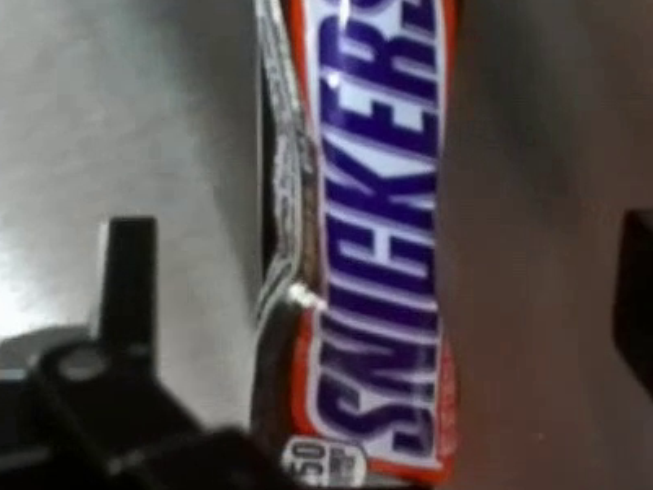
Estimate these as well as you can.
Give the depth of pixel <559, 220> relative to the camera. The camera is 19.5 centimetres from pixel <559, 220>.
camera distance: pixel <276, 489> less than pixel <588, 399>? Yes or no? Yes
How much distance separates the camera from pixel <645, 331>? Looks like 16.7 centimetres.
